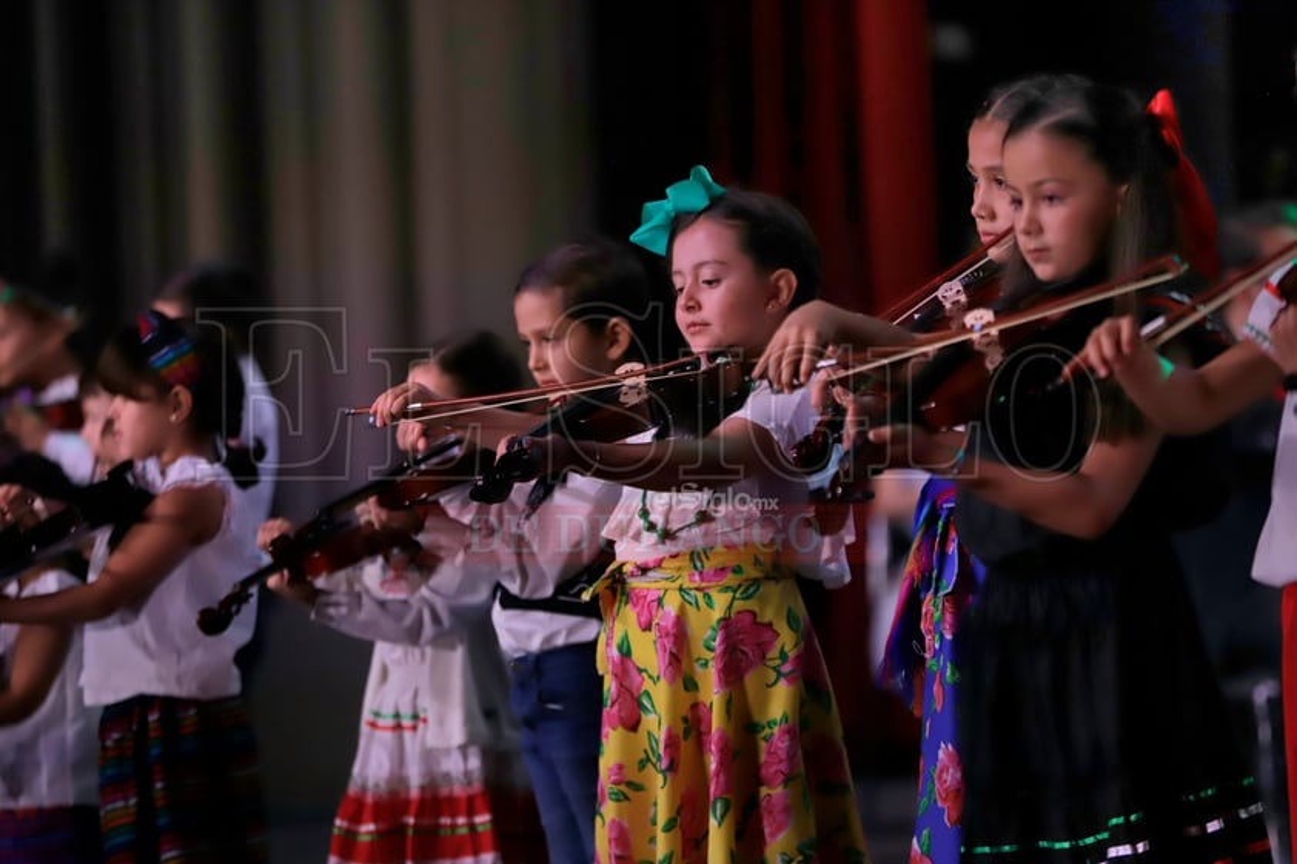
At what distance from the camera does the violin bow at (1028, 314) appear? Roughly is fine.
About 272cm from the camera.
Where along the depth axis is the violin at (1003, 379), counting from the camera? Roughly is fine.
Around 276cm.
Depth to the girl playing violin at (1085, 550), please. Roughly is fine.
Looks like 272cm.
